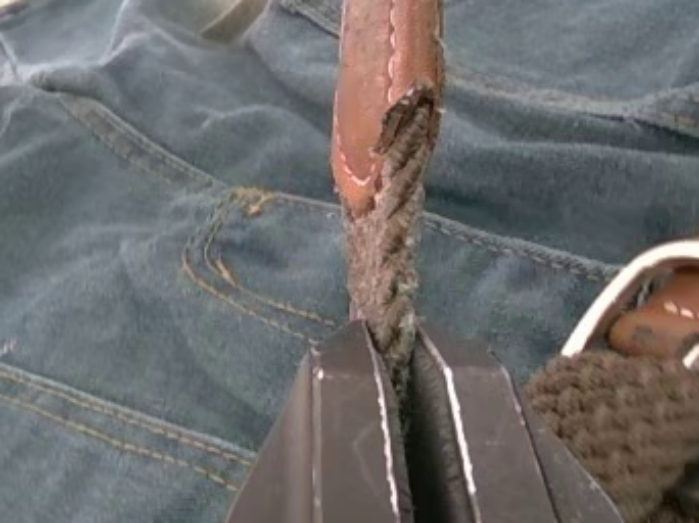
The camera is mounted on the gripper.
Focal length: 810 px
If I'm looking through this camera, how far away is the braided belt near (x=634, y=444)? 11.1 cm, roughly.
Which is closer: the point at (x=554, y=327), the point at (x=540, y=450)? The point at (x=540, y=450) is closer to the camera.
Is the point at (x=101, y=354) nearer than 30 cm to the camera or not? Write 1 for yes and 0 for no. 1
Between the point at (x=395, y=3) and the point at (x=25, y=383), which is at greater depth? That's the point at (x=25, y=383).
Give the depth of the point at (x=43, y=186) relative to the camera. 28.1 cm.
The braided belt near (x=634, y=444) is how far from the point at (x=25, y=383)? Somewhere around 16.8 cm.
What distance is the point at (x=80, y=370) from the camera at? Somewhere near 21.3 cm.
